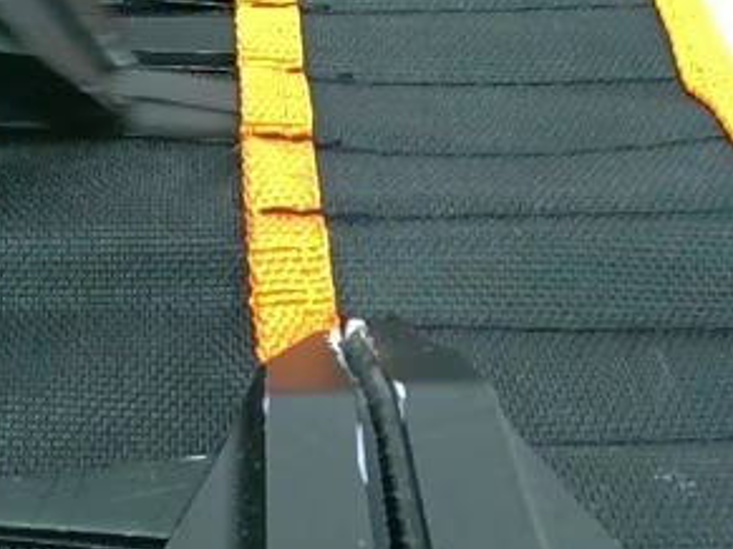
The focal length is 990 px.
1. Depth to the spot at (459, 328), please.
About 0.115 m.
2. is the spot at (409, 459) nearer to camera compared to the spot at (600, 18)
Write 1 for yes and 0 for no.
1
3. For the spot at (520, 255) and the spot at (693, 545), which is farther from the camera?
The spot at (520, 255).
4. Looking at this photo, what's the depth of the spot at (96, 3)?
About 0.126 m.
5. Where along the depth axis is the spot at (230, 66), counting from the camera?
About 0.144 m.
